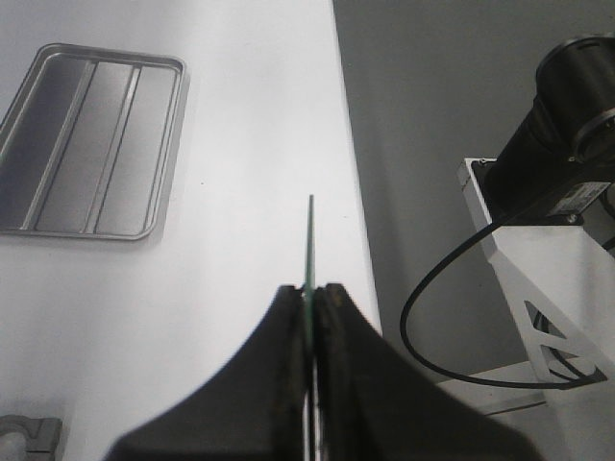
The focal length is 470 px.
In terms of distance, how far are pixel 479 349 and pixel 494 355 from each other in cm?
3.5

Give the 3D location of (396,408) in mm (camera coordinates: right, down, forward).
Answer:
(12, 28, 67)

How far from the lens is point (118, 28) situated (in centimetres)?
54.3

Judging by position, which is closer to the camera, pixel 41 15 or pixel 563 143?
pixel 563 143

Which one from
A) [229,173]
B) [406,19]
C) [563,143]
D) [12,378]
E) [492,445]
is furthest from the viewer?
[406,19]

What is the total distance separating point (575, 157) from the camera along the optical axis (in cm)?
37.8

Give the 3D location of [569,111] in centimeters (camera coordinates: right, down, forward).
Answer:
(20.0, -7.5, 36.5)

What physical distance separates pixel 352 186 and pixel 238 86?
0.17 metres

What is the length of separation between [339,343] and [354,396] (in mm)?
19

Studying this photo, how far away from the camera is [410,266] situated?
4.028 ft

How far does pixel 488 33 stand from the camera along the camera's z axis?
1.94 meters

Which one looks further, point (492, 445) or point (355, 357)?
point (355, 357)

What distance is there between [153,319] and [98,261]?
6.6 cm

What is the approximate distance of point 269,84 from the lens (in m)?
0.53

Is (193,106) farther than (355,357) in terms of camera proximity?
Yes

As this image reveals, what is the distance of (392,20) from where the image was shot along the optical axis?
1886 millimetres

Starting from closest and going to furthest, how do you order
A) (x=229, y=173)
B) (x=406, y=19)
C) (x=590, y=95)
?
(x=590, y=95) → (x=229, y=173) → (x=406, y=19)

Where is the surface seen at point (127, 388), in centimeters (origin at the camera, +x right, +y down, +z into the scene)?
(-12.0, 11.9, 31.5)

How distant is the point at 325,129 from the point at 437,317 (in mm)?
800

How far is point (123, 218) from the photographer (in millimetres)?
389

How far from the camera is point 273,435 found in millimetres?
58

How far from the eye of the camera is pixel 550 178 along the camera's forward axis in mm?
407

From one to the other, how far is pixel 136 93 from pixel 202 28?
0.461 ft
